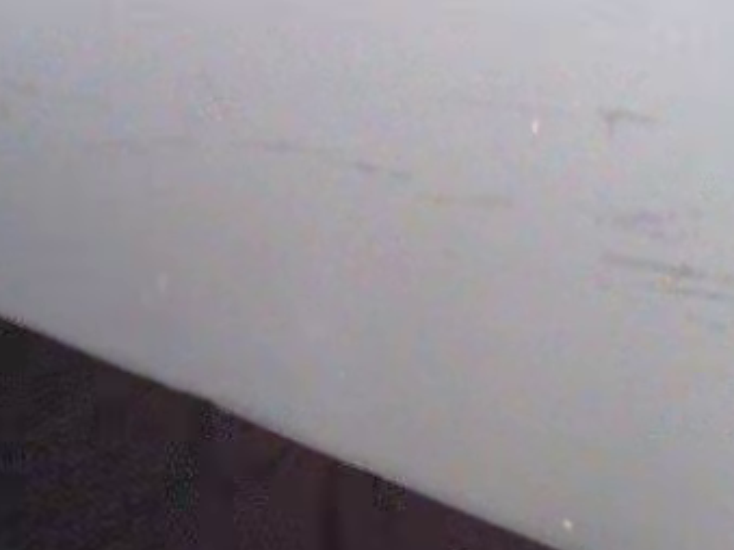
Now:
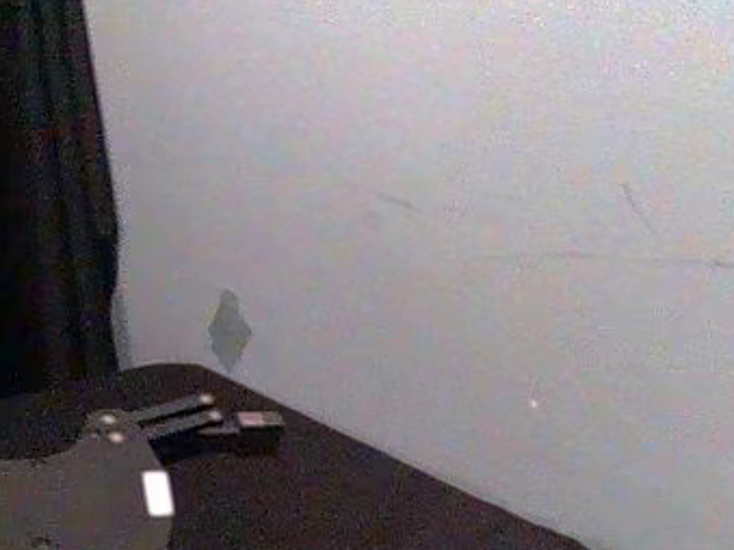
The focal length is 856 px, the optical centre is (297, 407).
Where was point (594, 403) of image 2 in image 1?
[209, 277]
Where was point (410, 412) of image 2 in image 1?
[65, 297]
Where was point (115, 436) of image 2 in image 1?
out of view
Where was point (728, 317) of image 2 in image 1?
[296, 193]
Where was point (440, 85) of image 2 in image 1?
out of view
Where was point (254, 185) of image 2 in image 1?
out of view
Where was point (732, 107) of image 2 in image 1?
out of view
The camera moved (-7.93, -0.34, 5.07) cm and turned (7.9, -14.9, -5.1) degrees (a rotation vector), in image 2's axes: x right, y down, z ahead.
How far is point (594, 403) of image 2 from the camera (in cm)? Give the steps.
In image 1: (209, 277)
Lens distortion: small
Without the rotation = (209, 277) rotated by (-7.9, 14.9, 5.1) degrees = (440, 399)
Parallax in x = 440 - 594 = -154 px
Pixels from centre = 440 - 297 = 143 px
Depth = (focal length × move right - pixels from centre × move ahead) / parallax = (856 × (-7.93) - 143 × 5.07) / (-154) = (-6788.08 - 725.01) / (-154) = -7513.09 / (-154) = 48.8 cm
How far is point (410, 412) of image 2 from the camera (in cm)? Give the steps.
In image 1: (65, 297)
Lens distortion: small
Without the rotation = (65, 297) rotated by (-7.9, 14.9, 5.1) degrees = (299, 408)
Parallax in x = 299 - 410 = -111 px
Pixels from centre = 299 - 297 = 2 px
Depth = (focal length × move right - pixels from centre × move ahead) / parallax = (856 × (-7.93) - 2 × 5.07) / (-111) = (-6788.08 - 10.14) / (-111) = -6798.22 / (-111) = 61.2 cm
